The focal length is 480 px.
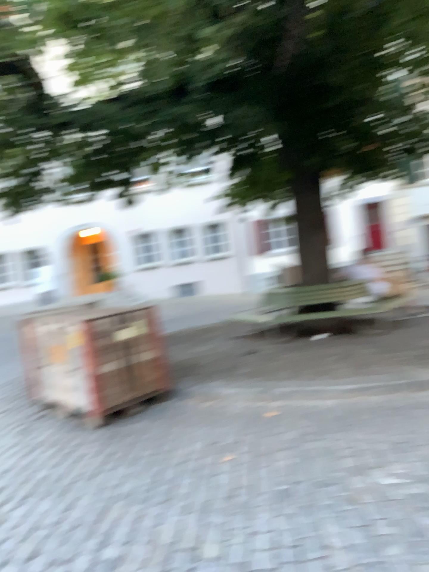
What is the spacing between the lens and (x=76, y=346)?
4242 mm

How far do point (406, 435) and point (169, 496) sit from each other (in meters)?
1.59

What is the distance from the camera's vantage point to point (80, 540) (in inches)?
94.3

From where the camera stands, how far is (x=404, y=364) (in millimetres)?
4621

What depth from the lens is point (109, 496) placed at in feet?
9.37

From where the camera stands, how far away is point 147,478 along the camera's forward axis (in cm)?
304

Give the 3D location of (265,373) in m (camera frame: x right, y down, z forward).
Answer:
(0.54, 0.96, 4.95)

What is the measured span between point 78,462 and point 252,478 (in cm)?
133

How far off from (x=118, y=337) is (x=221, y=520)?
7.31 feet

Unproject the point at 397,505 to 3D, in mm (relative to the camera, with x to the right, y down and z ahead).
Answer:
(918, 1122, 2396)

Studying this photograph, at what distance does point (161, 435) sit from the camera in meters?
3.73

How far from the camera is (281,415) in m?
3.82

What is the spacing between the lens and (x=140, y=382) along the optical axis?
172 inches

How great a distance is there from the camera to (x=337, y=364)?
4926 mm

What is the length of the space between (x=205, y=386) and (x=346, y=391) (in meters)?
1.39

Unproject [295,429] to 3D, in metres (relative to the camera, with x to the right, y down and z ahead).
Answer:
(0.60, 1.09, 3.52)

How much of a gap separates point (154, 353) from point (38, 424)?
1.24 meters
